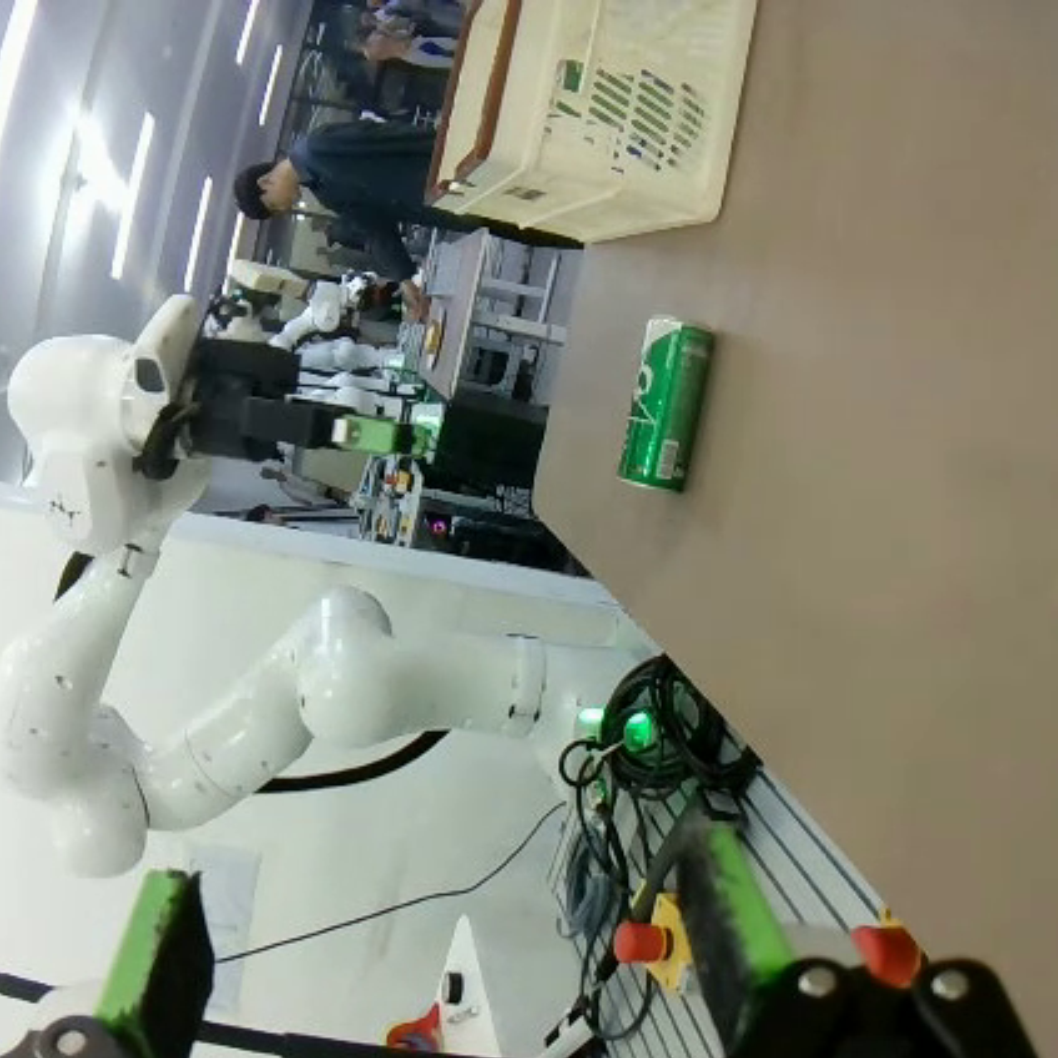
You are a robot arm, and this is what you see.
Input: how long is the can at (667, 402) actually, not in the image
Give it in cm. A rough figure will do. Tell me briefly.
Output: Measured end to end, the can at (667, 402) is approximately 13 cm.
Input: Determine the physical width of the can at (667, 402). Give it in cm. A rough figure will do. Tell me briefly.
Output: The span of the can at (667, 402) from edge to edge is 6 cm.
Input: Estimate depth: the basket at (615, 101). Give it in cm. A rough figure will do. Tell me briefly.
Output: The basket at (615, 101) has a depth from the camera of 62 cm.
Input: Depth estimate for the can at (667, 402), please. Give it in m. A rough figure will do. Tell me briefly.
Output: Along the camera's viewing axis, the can at (667, 402) is 0.66 m out.
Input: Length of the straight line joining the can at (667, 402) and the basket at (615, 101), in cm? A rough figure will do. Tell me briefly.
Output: Measured point to point, the can at (667, 402) and the basket at (615, 101) are 25 cm apart.
